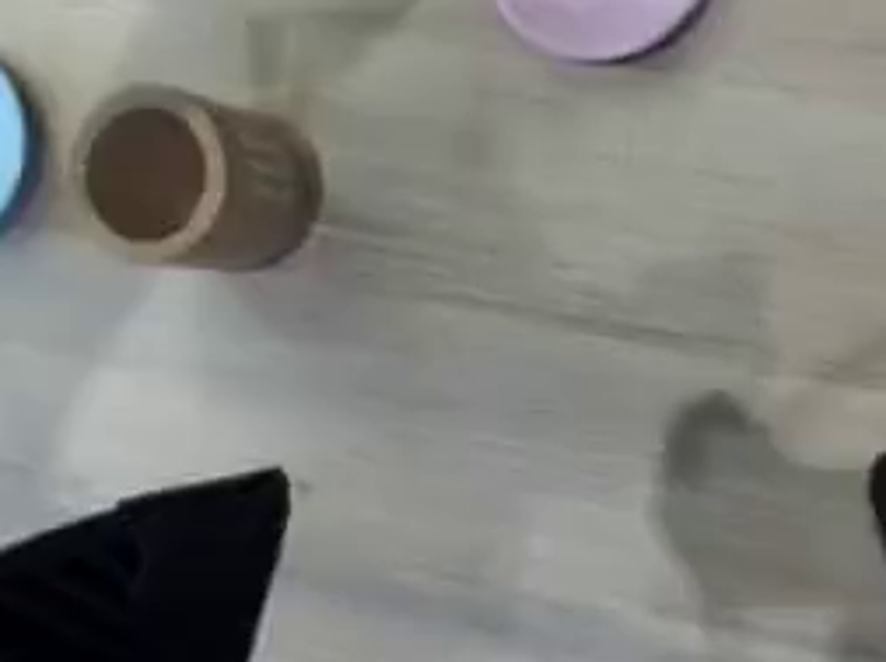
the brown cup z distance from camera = 44.6 cm
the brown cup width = 5.3 cm
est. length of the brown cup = 8.1 cm
